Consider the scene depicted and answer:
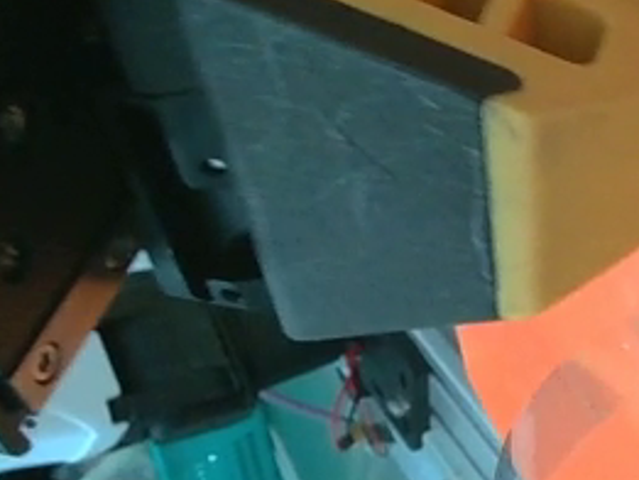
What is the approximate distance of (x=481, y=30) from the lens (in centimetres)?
10.1

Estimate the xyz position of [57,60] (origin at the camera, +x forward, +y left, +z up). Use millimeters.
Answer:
(110, 27, 19)

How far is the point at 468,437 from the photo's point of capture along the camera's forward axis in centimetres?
46.2

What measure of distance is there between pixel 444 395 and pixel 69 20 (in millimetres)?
388

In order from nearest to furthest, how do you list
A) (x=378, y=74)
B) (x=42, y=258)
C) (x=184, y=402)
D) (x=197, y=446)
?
1. (x=378, y=74)
2. (x=42, y=258)
3. (x=184, y=402)
4. (x=197, y=446)

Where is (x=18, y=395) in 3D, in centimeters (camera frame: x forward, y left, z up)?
(12.7, 3.7, -1.9)

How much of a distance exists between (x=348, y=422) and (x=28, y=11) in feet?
1.49

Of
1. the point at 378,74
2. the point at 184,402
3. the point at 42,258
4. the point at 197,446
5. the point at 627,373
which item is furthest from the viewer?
the point at 197,446

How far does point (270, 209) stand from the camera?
0.12m

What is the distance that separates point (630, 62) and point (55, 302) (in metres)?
0.07

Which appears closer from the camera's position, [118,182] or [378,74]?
[378,74]

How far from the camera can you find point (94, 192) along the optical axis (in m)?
0.13

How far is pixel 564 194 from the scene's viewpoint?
0.337 ft

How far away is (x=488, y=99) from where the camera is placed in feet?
0.31

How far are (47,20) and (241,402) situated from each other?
0.43 m

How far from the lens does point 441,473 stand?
0.51 m

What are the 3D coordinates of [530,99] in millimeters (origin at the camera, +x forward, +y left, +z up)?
(96, -21, 14)

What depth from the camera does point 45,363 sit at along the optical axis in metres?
0.13

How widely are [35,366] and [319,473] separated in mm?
726

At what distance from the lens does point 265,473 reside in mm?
954

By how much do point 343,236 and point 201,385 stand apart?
0.40m

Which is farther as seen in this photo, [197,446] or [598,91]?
[197,446]

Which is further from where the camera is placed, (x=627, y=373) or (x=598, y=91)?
(x=627, y=373)
